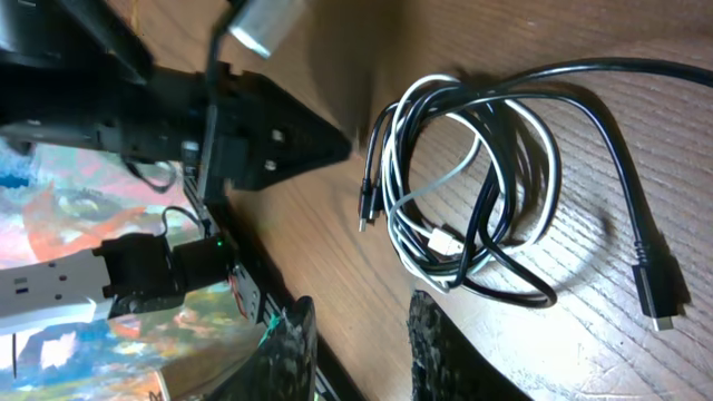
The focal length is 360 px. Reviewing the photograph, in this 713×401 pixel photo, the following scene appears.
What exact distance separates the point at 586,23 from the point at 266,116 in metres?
0.16

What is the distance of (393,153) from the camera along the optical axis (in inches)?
9.16

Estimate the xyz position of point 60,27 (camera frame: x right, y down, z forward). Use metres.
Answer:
(-0.127, -0.075, 0.155)

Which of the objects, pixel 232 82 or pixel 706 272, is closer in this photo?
pixel 706 272

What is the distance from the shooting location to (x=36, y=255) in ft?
2.99

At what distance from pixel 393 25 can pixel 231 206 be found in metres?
0.37

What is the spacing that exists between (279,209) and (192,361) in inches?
57.33

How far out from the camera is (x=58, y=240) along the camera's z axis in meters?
0.92

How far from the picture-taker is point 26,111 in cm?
17.4

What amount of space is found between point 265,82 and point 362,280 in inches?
6.84

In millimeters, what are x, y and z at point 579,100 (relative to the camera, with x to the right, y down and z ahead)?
(99, -43, 157)

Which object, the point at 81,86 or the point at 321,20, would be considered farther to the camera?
the point at 321,20

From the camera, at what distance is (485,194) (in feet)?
0.63

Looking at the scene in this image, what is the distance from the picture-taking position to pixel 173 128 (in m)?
0.20

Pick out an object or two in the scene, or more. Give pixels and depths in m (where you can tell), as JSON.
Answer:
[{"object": "black plug", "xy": [657, 301], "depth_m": 0.143}, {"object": "black cable", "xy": [624, 183]}, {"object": "white cable", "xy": [550, 163]}]

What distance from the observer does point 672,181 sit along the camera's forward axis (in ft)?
0.46

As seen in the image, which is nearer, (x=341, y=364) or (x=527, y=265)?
(x=527, y=265)

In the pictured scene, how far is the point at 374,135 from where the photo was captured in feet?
0.84
